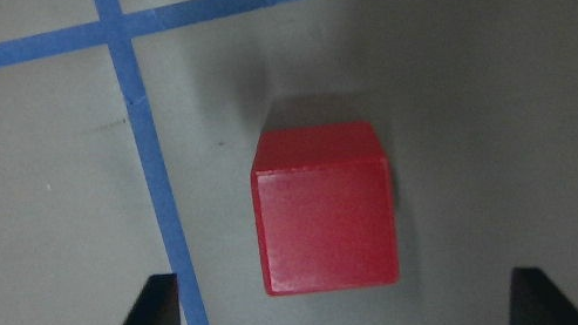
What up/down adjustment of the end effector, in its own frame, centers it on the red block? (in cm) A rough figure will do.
Move 2 cm up.
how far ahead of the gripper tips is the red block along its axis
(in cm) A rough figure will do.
3 cm.
